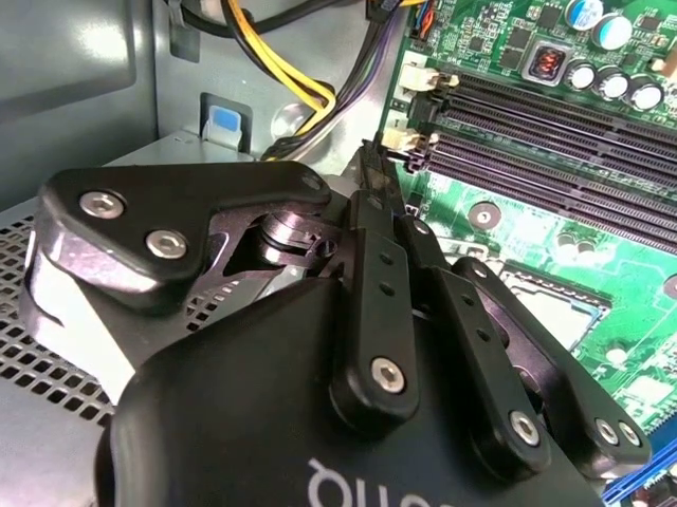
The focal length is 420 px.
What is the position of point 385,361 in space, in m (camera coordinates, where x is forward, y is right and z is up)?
(0.071, 0.008, -0.019)

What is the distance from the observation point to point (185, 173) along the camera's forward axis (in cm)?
9.3

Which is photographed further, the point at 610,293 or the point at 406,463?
the point at 610,293

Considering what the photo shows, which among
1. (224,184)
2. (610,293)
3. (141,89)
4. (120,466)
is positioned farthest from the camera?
(141,89)

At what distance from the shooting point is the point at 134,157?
0.173 metres

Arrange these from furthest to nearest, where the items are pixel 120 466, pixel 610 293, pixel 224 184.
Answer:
pixel 610 293 > pixel 224 184 > pixel 120 466

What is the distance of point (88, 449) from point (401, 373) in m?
0.063

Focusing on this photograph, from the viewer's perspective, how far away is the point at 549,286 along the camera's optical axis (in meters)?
0.167

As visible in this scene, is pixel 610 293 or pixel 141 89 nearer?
pixel 610 293

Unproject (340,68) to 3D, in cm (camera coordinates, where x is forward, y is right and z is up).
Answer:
(16.4, 0.2, 7.2)

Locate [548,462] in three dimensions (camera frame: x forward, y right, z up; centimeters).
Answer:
(7.0, 3.6, -3.6)

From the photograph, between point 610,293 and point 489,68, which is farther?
point 610,293

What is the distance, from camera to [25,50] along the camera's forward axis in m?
0.135

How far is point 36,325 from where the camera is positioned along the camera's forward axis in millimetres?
82

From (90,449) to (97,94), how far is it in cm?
14.4

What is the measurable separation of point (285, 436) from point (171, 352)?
0.021 meters

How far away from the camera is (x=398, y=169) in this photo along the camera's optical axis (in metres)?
0.166

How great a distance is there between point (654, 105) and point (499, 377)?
9.6 centimetres

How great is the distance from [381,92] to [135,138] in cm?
11.9

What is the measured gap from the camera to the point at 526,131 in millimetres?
139

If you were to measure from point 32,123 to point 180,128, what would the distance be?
0.066 m

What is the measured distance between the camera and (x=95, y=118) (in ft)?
0.565

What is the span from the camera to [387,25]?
5.23 inches
